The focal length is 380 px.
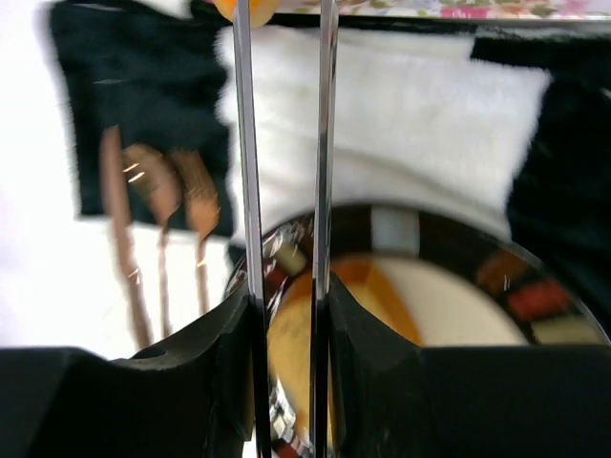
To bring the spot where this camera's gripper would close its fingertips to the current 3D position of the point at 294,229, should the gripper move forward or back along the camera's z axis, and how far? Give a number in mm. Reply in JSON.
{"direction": "forward", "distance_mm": 54}

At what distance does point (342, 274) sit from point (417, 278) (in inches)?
1.58

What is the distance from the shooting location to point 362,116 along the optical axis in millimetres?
173

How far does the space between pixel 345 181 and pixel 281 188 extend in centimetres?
4.1

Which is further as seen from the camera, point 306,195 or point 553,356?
point 306,195

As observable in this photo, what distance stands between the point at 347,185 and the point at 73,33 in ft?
0.655

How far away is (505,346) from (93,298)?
36.0cm

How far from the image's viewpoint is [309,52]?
0.176 meters

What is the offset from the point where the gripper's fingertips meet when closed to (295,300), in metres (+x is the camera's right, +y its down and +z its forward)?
(-0.001, 0.019, 0.061)

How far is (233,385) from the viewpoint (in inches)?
3.27

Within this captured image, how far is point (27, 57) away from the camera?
0.950 feet

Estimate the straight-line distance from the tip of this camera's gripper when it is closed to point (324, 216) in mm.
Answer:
52

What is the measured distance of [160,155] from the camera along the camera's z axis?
0.237 m

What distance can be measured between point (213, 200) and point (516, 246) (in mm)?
173

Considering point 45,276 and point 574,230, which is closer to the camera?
point 574,230

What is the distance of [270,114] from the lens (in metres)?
0.198

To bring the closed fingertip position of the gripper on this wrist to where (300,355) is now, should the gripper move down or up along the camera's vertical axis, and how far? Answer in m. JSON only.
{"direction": "down", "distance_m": 0.052}

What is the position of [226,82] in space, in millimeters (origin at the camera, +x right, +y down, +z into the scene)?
(-44, -81, 205)

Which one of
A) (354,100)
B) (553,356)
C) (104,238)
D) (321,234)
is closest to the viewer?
(553,356)

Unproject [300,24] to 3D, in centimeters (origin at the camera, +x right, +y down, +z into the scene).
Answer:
(-0.3, -9.8, 17.7)

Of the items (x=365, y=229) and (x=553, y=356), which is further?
(x=365, y=229)

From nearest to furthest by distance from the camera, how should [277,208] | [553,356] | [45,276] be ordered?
1. [553,356]
2. [277,208]
3. [45,276]

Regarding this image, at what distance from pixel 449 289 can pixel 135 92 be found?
0.723ft

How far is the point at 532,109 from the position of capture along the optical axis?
14.7cm

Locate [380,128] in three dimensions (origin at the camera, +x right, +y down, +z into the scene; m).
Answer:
(0.033, -0.047, 0.171)

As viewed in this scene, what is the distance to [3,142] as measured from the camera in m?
0.338

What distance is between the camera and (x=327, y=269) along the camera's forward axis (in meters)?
0.200
